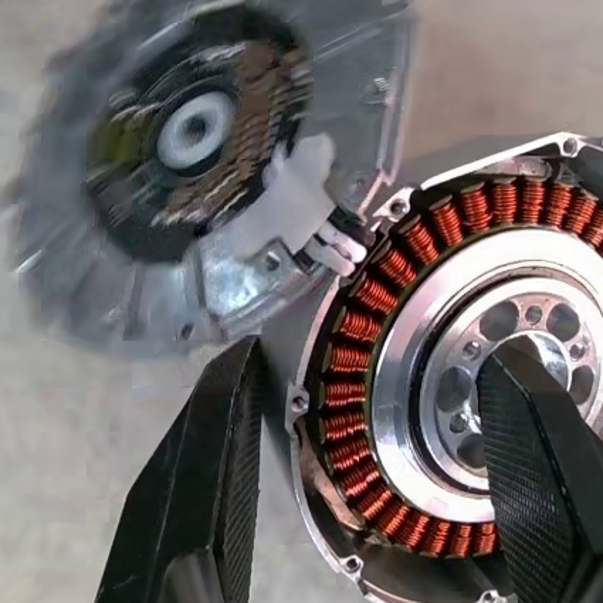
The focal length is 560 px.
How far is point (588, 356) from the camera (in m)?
0.103
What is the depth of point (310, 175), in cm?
9.2
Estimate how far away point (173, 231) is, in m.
0.109
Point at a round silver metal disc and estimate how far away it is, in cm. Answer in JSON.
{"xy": [195, 131], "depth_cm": 11.8}
